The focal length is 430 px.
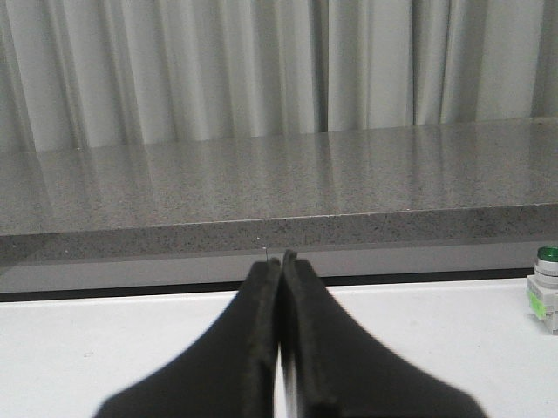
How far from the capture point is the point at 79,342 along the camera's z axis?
1.556 ft

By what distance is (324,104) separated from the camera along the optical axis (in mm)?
1180

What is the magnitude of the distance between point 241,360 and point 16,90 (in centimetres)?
129.2

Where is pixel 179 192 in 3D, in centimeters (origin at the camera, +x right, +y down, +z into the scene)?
(-16.0, 0.4, 67.9)

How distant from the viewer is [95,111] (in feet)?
3.76

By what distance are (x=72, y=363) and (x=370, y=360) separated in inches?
18.02

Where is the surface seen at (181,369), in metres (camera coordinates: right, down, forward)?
(-0.016, 0.029, 0.069)

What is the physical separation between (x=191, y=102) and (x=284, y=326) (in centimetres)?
111.5

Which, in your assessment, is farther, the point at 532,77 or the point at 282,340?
the point at 532,77

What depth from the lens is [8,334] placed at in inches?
19.74

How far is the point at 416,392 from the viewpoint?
63 millimetres

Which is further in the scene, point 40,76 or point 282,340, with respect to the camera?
point 40,76

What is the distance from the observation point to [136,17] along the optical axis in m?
1.08

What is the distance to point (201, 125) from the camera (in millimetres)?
1169

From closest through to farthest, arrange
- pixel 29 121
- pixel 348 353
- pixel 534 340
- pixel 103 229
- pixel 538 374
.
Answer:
pixel 348 353 < pixel 538 374 < pixel 534 340 < pixel 103 229 < pixel 29 121

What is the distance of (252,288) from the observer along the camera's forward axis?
0.10m

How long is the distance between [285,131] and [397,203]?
0.72 meters

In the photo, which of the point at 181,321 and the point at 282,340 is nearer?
the point at 282,340

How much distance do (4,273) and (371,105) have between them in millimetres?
911

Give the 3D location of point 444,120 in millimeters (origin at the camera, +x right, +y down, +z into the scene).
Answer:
(439, -184, 1146)

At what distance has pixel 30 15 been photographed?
1.07m

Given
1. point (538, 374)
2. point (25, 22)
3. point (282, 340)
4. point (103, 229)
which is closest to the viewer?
point (282, 340)

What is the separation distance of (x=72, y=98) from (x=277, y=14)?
1.931ft
